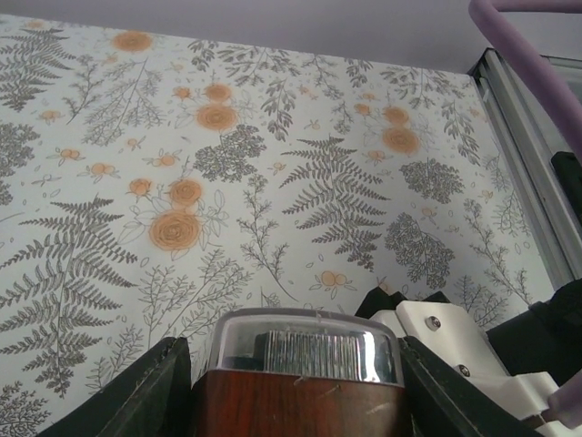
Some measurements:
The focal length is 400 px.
Question: Would you say point [561, 333] or point [408, 114] is farther from the camera? Use a full sentence.
Answer: Of point [561, 333] and point [408, 114], the more remote from the camera is point [408, 114].

Question: whats closer to the camera point [225, 121] or point [516, 343]
Use a full sentence.
Answer: Measured from the camera, the closer of point [225, 121] and point [516, 343] is point [516, 343].

Question: What's the camera depth reading for point [267, 143]? Use a full sentence.
Answer: Relative to the camera, point [267, 143] sits at a depth of 39.3 cm.

Question: Which object lies further away from the lens, point [479, 84] or point [226, 172]? Use a full sentence.
Answer: Depth comparison of point [479, 84] and point [226, 172]: the farther is point [479, 84].

